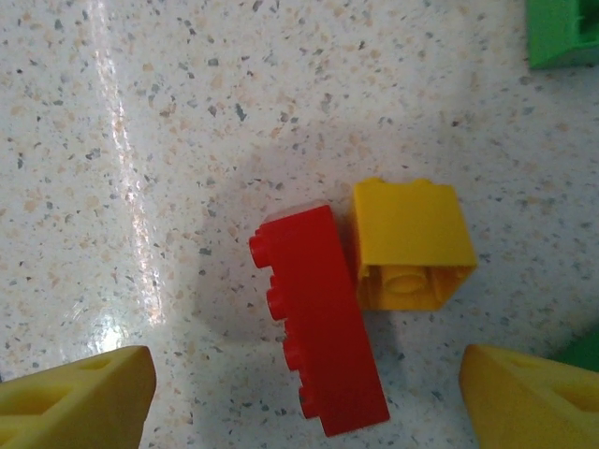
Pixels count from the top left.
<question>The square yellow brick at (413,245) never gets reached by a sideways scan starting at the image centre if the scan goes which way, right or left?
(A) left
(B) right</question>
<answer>(A)</answer>
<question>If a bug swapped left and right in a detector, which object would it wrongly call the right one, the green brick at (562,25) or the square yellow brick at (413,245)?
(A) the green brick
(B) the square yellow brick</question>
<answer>(B)</answer>
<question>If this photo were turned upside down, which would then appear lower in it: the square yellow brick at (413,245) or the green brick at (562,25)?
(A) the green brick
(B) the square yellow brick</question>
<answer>(A)</answer>
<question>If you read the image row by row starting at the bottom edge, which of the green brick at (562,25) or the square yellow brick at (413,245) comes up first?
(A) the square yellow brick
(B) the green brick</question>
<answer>(A)</answer>
